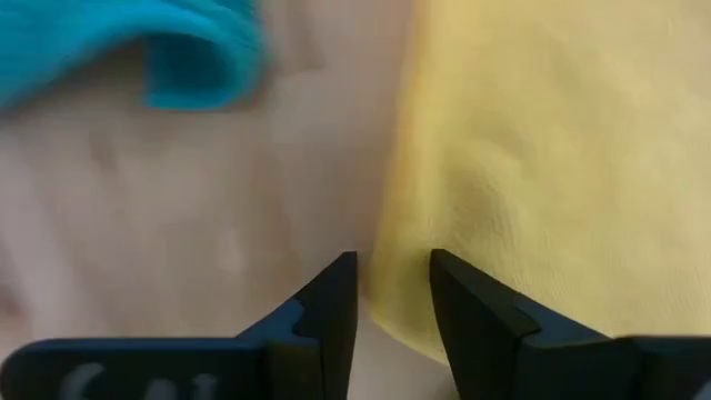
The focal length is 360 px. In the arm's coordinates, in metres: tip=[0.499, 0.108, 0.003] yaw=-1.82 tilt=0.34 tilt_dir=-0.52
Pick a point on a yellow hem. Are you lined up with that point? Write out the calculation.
Yellow hem: at (391, 295)
Where the gripper would land: (392, 266)
Offset right in the picture ≈ -0.001 m
Offset up in the picture ≈ -0.008 m
Picture right, in the arm's axes = (cos(yaw), sin(yaw)) = (cos(-1.82), sin(-1.82)) = (-0.247, -0.969)
Picture up, in the arm's axes = (-sin(yaw), cos(yaw)) = (0.969, -0.247)
Move = offset right × picture right + offset up × picture up = -0.001 × (-0.247, -0.969) + (-0.008) × (0.969, -0.247) = (-0.008, 0.003) m
New position = tip + move = (0.499, 0.108) + (-0.008, 0.003) = (0.491, 0.111) m
Distance to move = √((-0.008)² + 0.003²) = 0.009 m
Lined up (within 0.02 m)? 0.009 < 0.02, so yes
